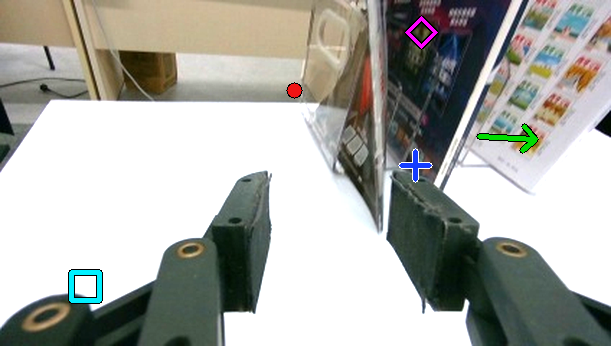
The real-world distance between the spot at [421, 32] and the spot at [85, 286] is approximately 33.5 cm.
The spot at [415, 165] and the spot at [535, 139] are 13.4 cm apart.
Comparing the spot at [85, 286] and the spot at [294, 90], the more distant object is the spot at [294, 90].
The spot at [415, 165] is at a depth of 31.9 cm.
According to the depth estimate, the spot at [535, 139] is 32.8 cm from the camera.
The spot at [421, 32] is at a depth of 29.4 cm.
